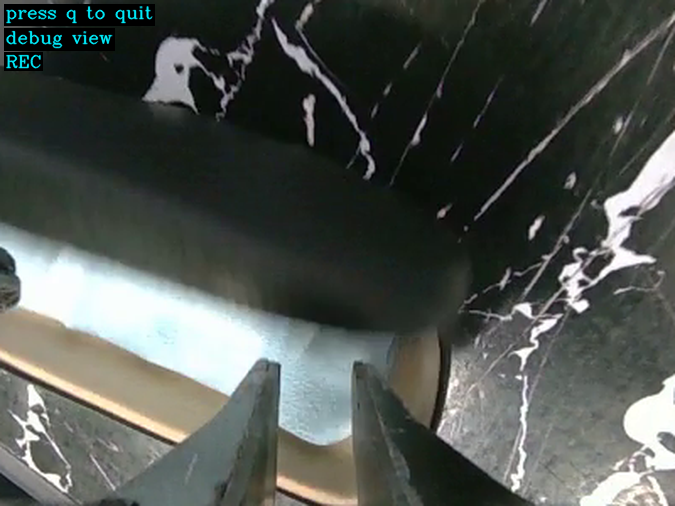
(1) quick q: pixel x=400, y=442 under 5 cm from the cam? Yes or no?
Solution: No
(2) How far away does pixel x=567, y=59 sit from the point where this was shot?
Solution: Approximately 11.8 cm
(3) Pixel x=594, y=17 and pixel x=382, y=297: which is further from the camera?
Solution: Pixel x=382, y=297
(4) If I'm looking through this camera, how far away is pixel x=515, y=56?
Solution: Approximately 12.2 cm
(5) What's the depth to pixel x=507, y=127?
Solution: Approximately 13.0 cm
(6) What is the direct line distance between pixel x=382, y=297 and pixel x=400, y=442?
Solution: Approximately 4.6 cm
